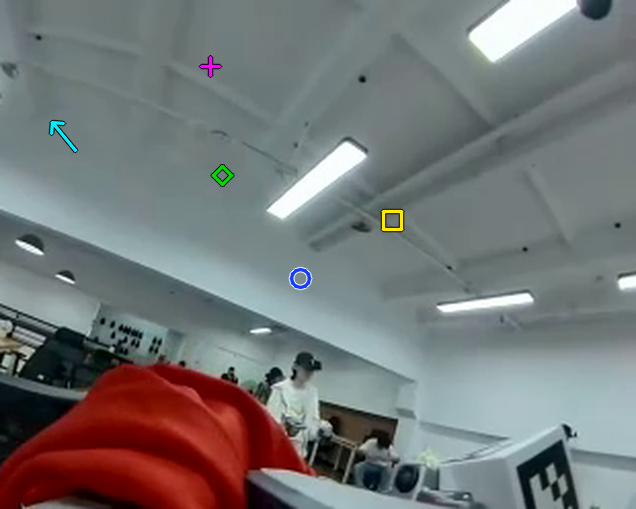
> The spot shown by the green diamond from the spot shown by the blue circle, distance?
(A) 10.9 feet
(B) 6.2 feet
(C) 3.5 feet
B
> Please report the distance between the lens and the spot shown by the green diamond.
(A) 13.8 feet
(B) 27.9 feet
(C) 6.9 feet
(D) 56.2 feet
A
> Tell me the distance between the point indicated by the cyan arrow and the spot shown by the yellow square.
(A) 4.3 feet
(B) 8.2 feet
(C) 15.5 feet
C
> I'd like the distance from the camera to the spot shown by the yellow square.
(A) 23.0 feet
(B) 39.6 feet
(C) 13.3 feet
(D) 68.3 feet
C
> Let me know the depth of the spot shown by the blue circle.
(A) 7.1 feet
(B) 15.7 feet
B
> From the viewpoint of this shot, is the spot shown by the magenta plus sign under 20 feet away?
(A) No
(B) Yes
B
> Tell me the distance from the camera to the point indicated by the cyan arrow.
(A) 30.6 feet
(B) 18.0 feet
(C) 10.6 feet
C
